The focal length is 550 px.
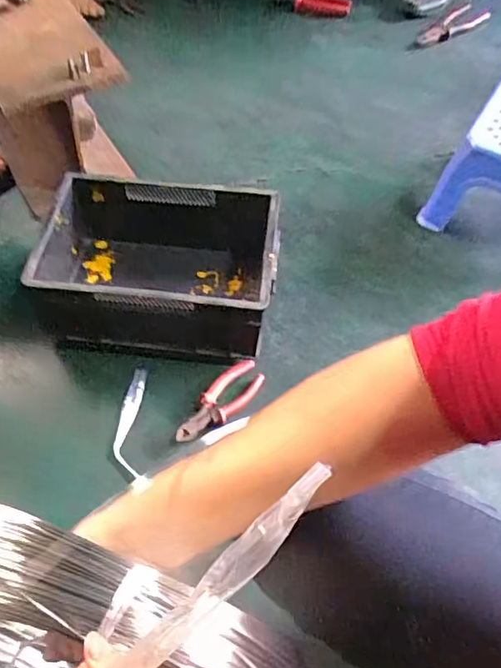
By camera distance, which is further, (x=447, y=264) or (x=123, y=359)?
(x=447, y=264)

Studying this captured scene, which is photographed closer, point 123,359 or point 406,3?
point 123,359

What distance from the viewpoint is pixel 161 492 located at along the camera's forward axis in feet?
1.028

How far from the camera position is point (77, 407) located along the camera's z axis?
806 millimetres

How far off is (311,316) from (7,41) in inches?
26.11

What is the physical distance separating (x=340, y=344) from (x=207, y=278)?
9.52 inches

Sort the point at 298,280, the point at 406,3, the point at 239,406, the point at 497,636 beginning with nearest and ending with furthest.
1. the point at 497,636
2. the point at 239,406
3. the point at 298,280
4. the point at 406,3

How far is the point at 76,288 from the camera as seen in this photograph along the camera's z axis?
29.29 inches

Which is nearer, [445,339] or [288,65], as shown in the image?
[445,339]

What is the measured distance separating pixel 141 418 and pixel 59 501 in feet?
0.563

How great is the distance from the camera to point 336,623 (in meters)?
0.395

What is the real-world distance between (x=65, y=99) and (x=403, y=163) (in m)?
0.625

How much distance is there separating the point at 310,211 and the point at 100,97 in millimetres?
419

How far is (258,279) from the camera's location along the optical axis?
0.925m

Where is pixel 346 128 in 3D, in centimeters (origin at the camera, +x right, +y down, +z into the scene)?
(17.4, -36.6, 118.7)

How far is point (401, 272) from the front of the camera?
1.001 m

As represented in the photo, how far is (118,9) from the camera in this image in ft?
5.544

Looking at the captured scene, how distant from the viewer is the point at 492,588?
15.37 inches

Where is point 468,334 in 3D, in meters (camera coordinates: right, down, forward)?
(0.109, 0.005, 0.297)

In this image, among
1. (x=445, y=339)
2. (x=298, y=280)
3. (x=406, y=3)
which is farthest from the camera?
(x=406, y=3)

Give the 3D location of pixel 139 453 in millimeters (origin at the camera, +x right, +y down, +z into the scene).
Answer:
(-155, 170, 737)

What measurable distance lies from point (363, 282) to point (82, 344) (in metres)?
0.474

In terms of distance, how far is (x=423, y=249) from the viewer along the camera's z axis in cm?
102.0
